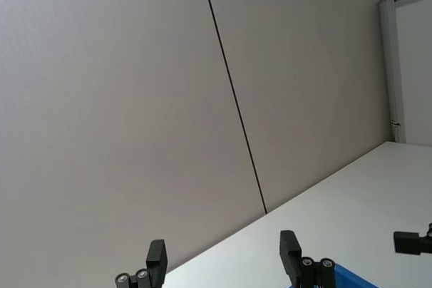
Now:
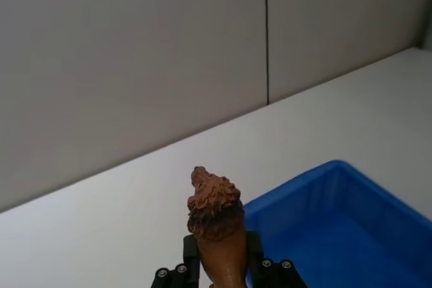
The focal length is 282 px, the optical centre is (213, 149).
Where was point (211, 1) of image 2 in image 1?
[197, 140]
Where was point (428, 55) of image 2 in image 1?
[403, 145]
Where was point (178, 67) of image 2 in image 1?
[176, 196]
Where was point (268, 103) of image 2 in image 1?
[266, 211]
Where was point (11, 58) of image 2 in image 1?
[34, 213]
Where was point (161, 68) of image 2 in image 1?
[161, 199]
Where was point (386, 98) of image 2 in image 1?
[374, 190]
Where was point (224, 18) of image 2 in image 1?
[210, 150]
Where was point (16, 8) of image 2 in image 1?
[43, 174]
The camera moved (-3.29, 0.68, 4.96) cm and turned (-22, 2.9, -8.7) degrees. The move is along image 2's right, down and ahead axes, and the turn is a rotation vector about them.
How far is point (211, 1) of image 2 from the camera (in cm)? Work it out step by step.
In image 1: (197, 140)
Lens distortion: small
With the camera's turn undone = (197, 140) rotated by (22, -2.9, 8.7) degrees = (191, 21)
Parallax in x = 191 − 211 = -20 px
Pixels from centre = 191 − 213 = -22 px
Depth = (focal length × move right − pixels from centre × move ahead) ÷ parallax = (282 × (-3.29) − (-22) × 4.96) ÷ (-20) = (-927.78 − (-109.12)) ÷ (-20) = -818.66 ÷ (-20) = 40.9 cm
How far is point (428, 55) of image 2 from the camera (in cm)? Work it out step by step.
In image 1: (403, 145)
Lens distortion: small
With the camera's turn undone = (403, 145) rotated by (22, -2.9, 8.7) degrees = (400, 63)
Parallax in x = 400 − 428 = -28 px
Pixels from centre = 400 − 213 = 187 px
Depth = (focal length × move right − pixels from centre × move ahead) ÷ parallax = (282 × (-3.29) − 187 × 4.96) ÷ (-28) = (-927.78 − 927.52) ÷ (-28) = -1855.3 ÷ (-28) = 66.3 cm
